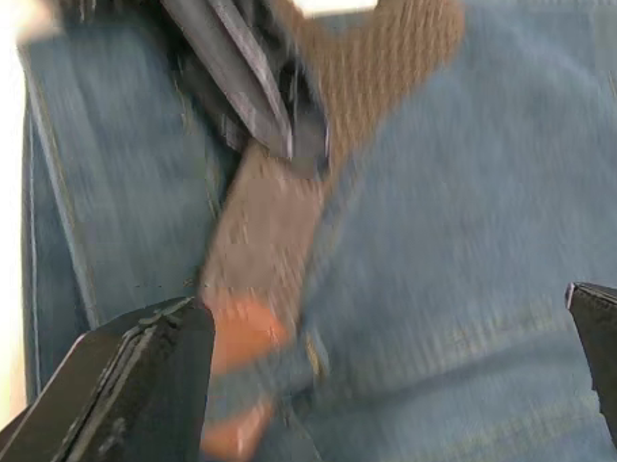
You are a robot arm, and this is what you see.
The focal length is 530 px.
**Question:** Can you measure the spot at 434,361 to the spot at 376,416, in meters? Answer in JSON.
**Answer:** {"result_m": 0.026}

**Question:** Checking: how far is the spot at 339,182 from the spot at 186,450, in meters? Answer in JSON.
**Answer:** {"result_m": 0.112}

**Question:** what depth is the spot at 376,416 at
Answer in meters. Answer in JSON.
**Answer:** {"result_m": 0.156}

**Question:** What's the camera depth reading for the spot at 434,361, in meters? Answer in JSON.
**Answer:** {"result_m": 0.164}

**Question:** Which has more distance from the camera: the spot at 612,92 or the spot at 262,187? Answer in JSON.
**Answer:** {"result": "spot at 612,92"}

